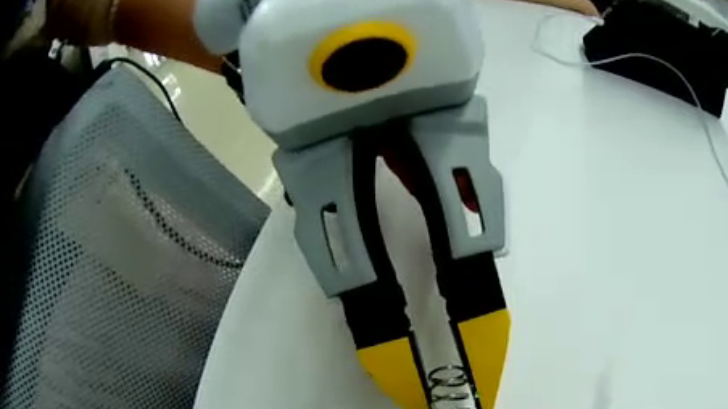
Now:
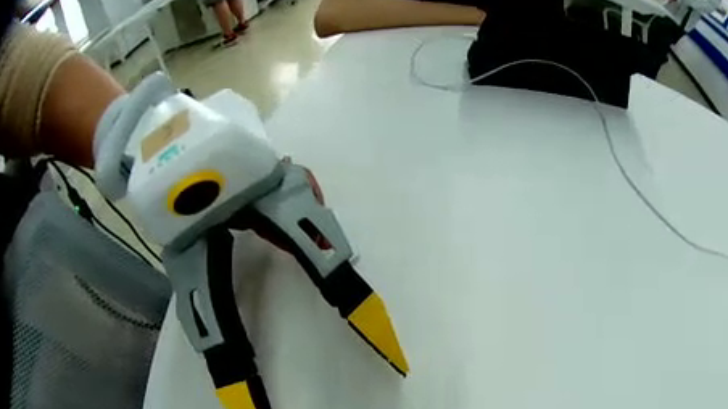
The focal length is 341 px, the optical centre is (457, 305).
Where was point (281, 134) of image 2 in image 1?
hidden
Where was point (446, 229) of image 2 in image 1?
[591, 201]
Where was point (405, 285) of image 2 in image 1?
[557, 249]
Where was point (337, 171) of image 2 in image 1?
hidden
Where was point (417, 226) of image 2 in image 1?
[564, 192]
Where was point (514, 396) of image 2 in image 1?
[653, 374]
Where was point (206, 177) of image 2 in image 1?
moved
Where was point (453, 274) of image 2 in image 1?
[601, 246]
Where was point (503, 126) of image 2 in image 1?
[625, 113]
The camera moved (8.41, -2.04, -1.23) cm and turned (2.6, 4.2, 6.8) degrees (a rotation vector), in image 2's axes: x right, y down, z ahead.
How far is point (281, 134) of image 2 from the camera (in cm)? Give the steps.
In image 1: hidden, so can't triangulate
Estimated depth ≈ 29.1 cm
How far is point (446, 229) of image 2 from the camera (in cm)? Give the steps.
In image 1: (591, 201)
Lens distortion: too large to triangulate
Estimated depth ≈ 26.3 cm
